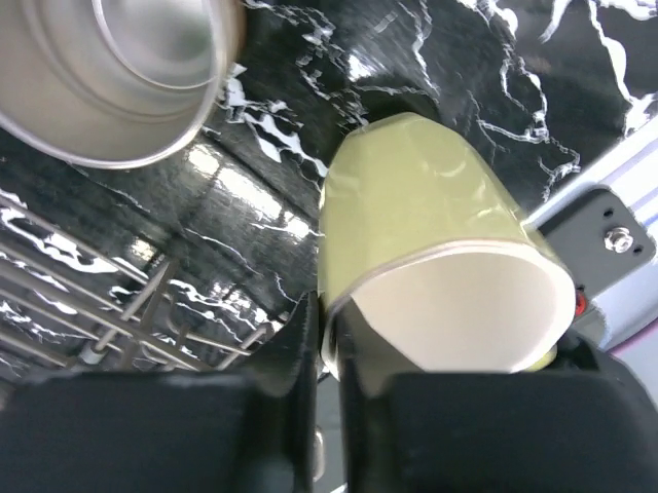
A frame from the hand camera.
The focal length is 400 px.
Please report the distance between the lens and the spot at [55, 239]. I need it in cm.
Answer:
about 23.6 cm
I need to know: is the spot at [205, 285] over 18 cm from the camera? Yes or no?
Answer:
yes
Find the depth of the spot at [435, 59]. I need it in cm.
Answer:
about 19.2 cm
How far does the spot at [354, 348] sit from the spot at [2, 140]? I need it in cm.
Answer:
about 22.1 cm
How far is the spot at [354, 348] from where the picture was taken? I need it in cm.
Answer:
about 9.2 cm
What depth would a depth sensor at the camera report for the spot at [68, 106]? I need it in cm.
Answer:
about 14.0 cm
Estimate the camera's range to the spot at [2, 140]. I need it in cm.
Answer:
about 20.3 cm
